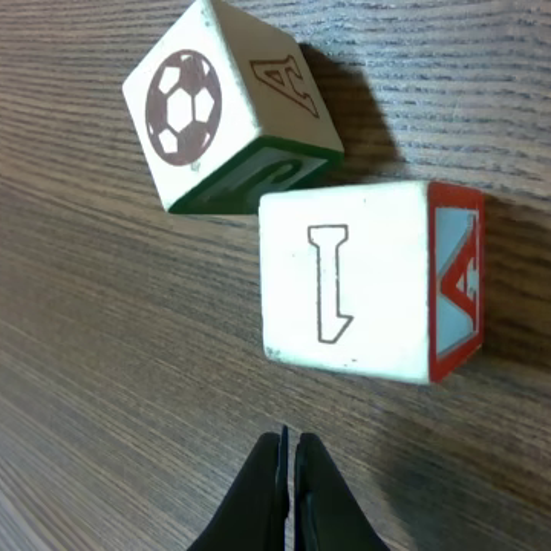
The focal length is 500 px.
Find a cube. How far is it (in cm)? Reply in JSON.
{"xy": [231, 121], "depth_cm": 8.7}
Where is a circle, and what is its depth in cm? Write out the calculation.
Position in the image: (184, 86)
Edges: (183, 49), (183, 164)
Size in pixels = 164 − 49 = 115 px
True size ≈ 2.1 cm
Depth = focal length × true size / size in pixels = 500 × 2.1 / 115 = 9.1 cm
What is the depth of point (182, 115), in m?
0.094
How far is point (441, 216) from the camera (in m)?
0.072
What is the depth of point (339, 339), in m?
0.078
